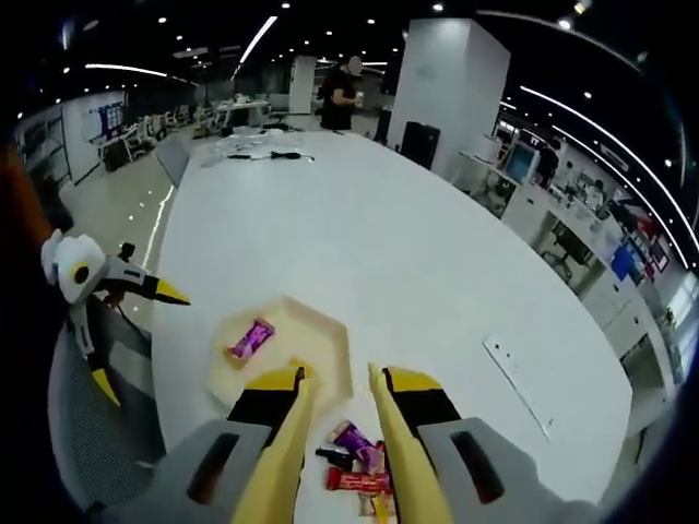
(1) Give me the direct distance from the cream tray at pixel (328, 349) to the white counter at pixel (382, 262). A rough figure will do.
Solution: ~249 millimetres
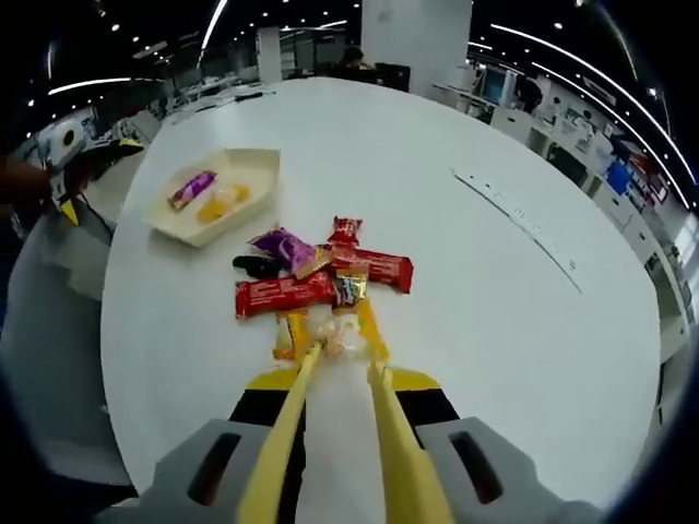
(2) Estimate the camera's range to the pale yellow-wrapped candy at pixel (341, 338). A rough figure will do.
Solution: ~156 millimetres
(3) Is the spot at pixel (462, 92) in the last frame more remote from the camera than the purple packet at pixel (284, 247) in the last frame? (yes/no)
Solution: yes
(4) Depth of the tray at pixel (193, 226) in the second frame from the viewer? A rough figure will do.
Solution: ~248 millimetres
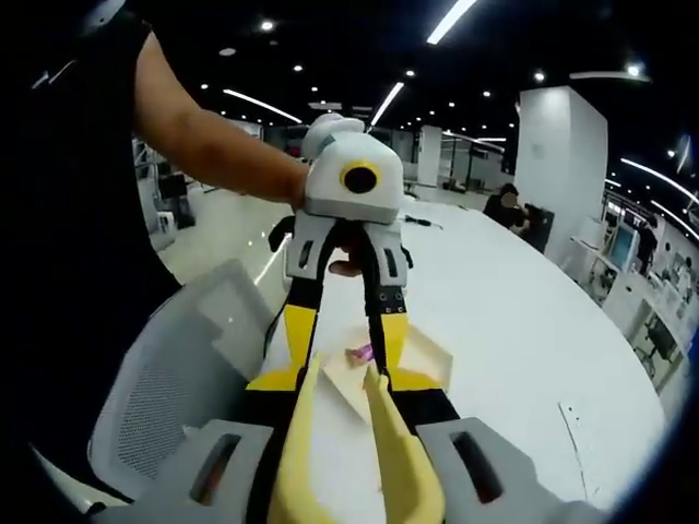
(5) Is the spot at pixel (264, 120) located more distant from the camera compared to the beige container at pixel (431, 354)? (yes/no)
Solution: yes
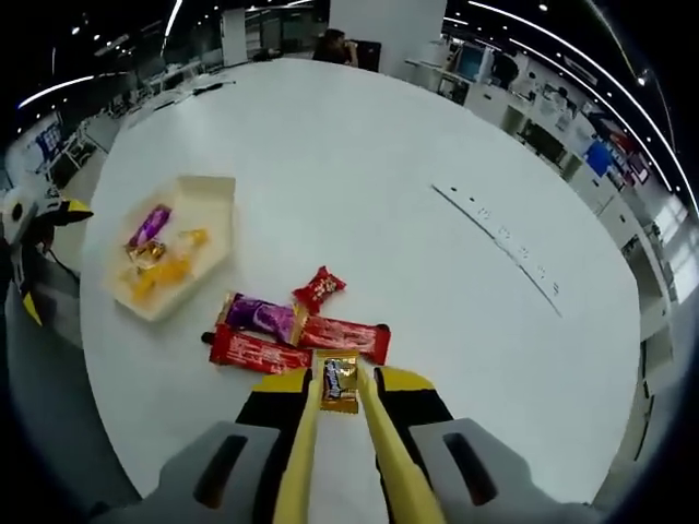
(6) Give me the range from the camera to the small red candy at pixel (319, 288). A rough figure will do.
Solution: ~211 millimetres
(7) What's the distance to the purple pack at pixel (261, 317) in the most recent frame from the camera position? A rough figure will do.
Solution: ~182 millimetres
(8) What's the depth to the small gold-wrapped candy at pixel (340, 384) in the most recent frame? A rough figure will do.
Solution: ~116 millimetres
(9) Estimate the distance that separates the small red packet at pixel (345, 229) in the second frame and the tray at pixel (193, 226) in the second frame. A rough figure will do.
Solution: ~196 millimetres
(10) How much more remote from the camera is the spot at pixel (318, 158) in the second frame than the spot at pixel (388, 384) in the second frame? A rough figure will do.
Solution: ~268 millimetres
